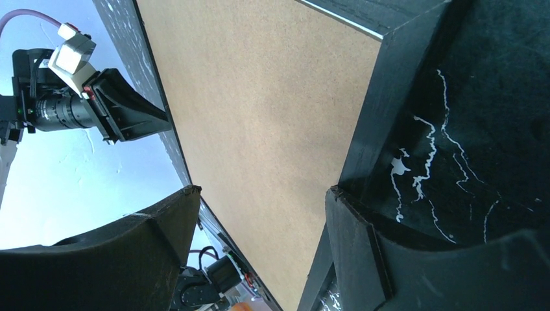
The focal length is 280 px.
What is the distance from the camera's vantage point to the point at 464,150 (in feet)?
0.327

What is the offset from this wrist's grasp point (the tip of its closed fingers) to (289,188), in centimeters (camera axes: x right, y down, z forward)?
(1.8, 0.5, 6.3)

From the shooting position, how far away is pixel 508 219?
9.8 centimetres

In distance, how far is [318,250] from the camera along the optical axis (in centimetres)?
21.4

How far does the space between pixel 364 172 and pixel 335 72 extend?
0.049m

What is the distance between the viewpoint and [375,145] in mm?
122

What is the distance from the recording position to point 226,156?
308mm

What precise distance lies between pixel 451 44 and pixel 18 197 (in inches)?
31.73

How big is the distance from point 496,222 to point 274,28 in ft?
0.430

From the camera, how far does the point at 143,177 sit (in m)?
0.736

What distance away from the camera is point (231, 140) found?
271 mm

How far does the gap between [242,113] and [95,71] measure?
324 mm

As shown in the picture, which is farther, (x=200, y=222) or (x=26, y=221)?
(x=200, y=222)

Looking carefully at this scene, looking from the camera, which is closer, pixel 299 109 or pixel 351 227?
pixel 351 227

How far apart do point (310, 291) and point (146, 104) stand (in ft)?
1.193

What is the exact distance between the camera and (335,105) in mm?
135

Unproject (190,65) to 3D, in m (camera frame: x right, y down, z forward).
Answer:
(-0.084, -0.092, 0.276)

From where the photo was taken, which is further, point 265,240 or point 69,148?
point 69,148

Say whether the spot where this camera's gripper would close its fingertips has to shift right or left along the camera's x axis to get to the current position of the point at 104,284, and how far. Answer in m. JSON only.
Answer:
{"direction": "left", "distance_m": 0.032}

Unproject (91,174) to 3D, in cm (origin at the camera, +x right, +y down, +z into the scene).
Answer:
(-44.3, 3.9, 66.9)

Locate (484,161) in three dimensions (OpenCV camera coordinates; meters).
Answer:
(0.072, 0.001, 0.095)

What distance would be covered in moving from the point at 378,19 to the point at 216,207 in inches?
16.75

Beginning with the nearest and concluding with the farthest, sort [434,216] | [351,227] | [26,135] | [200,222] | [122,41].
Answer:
[351,227]
[434,216]
[122,41]
[26,135]
[200,222]

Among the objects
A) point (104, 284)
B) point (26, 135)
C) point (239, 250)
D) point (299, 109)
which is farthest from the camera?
point (26, 135)

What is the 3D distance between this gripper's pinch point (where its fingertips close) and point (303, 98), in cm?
5.6

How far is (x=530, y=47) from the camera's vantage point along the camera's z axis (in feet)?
0.241

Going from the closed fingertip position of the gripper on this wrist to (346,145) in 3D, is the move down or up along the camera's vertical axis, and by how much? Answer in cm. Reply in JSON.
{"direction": "up", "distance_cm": 2.4}
